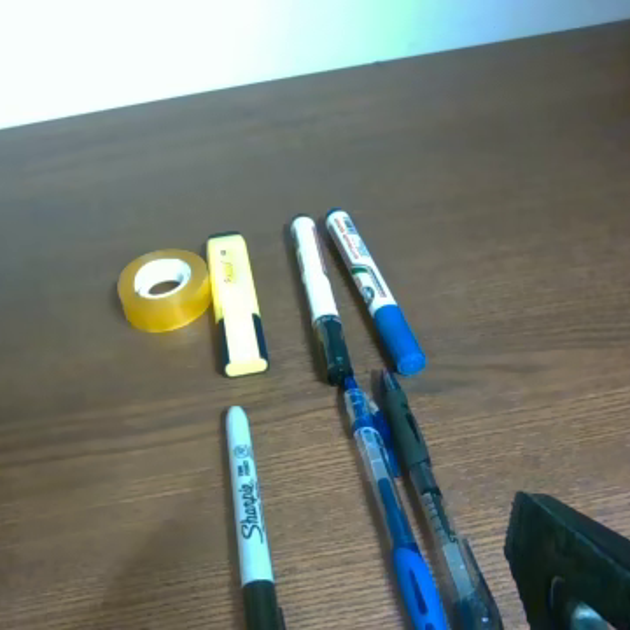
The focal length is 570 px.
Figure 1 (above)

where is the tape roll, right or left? left
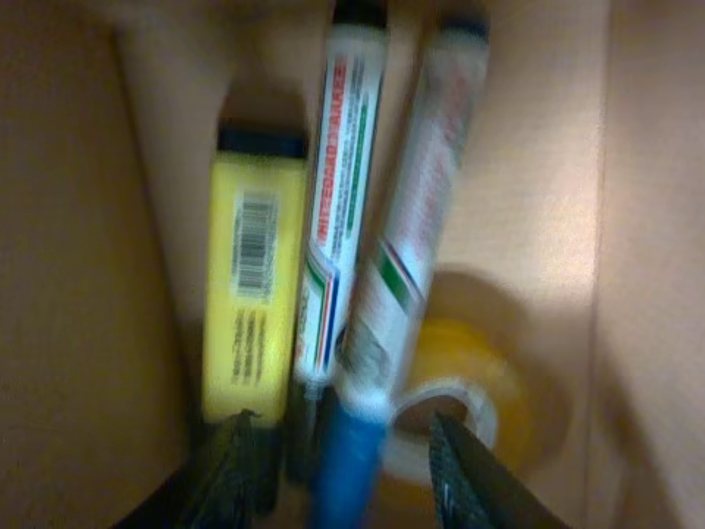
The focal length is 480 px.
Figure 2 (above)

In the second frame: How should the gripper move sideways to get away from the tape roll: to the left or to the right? left
